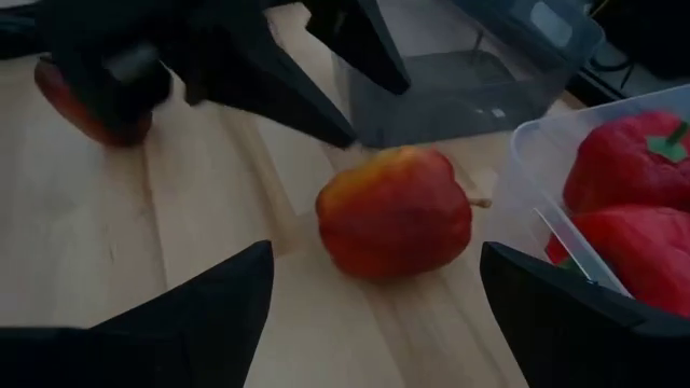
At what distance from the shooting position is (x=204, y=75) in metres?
0.148

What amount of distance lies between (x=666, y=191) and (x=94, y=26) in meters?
0.264

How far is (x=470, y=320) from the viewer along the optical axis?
0.693 ft

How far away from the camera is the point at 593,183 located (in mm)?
204

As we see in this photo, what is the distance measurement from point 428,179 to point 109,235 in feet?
0.725

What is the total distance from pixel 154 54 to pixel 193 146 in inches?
6.58

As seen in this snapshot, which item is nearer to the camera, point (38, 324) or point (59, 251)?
point (38, 324)

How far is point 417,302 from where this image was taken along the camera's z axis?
21.8 cm

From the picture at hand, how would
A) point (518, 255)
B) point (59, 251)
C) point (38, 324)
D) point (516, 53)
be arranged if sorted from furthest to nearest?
point (516, 53)
point (59, 251)
point (38, 324)
point (518, 255)

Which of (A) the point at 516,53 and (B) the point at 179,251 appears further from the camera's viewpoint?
(A) the point at 516,53

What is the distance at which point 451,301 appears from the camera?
0.218 meters

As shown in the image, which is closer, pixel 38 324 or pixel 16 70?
pixel 38 324

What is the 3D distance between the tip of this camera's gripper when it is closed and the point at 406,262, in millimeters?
87

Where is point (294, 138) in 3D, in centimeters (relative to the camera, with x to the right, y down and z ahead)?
(-4.6, -5.0, 30.1)

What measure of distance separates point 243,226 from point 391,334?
0.408 ft

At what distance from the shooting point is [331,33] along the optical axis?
7.75 inches

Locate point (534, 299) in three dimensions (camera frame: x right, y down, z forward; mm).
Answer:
(43, 24, 81)

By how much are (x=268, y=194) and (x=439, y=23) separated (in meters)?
0.302

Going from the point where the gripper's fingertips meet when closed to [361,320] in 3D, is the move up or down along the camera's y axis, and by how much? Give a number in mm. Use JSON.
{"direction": "down", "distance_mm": 56}

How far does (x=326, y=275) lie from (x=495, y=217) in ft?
0.394

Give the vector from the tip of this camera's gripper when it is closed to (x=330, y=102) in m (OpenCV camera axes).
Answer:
(-0.019, -0.060, 0.046)

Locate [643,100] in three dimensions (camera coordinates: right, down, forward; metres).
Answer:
(0.178, -0.058, 0.210)

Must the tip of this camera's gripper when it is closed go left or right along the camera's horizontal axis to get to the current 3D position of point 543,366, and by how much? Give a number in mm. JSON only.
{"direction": "right", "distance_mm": 34}

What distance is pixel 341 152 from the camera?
292mm

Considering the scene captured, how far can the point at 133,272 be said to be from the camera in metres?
0.227

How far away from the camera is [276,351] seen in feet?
0.655

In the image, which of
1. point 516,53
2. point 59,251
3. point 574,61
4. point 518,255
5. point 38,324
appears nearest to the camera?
point 518,255
